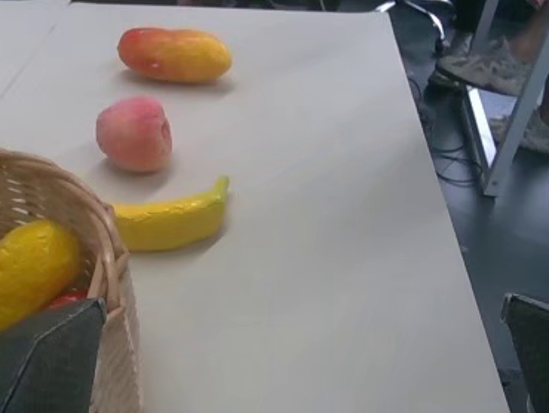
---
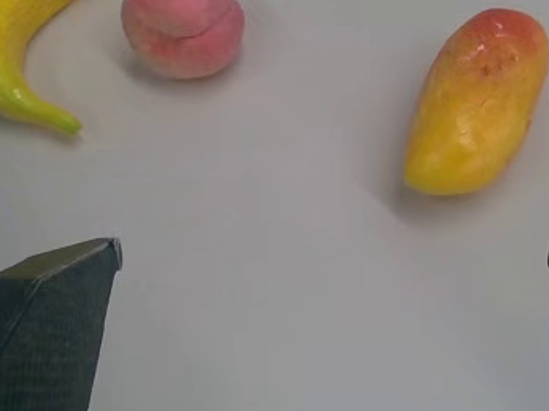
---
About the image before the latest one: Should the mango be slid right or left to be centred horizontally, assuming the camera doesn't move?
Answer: Right.
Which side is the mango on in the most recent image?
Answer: Right.
